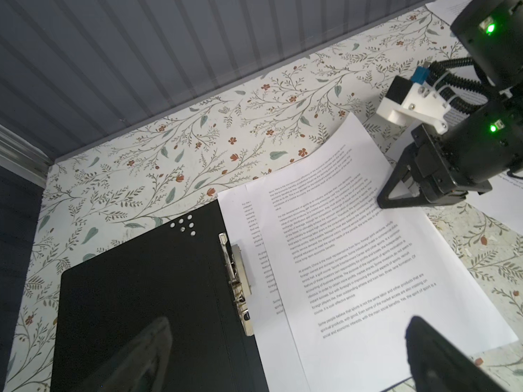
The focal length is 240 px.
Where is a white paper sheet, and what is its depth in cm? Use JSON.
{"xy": [358, 258], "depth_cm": 31.6}
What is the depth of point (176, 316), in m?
0.32
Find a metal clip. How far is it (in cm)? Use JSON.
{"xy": [238, 282], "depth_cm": 32.3}
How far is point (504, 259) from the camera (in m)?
0.29
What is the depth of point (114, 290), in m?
0.35
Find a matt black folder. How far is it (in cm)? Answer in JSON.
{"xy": [151, 338], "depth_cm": 8.2}
